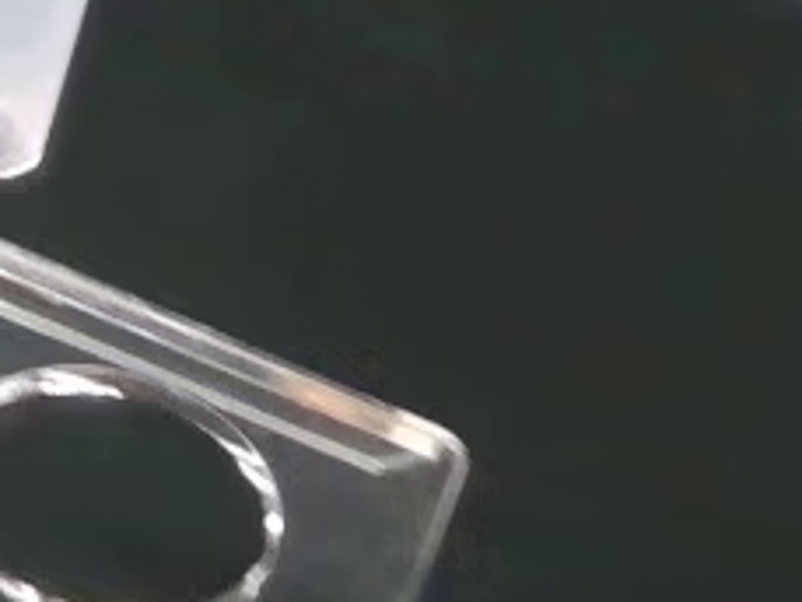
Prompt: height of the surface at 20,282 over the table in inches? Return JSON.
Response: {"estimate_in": 7.6}

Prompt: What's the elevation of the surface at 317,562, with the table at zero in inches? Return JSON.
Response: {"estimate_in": 7.4}

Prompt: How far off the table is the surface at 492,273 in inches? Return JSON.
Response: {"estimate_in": 0.0}

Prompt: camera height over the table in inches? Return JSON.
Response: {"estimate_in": 15.6}

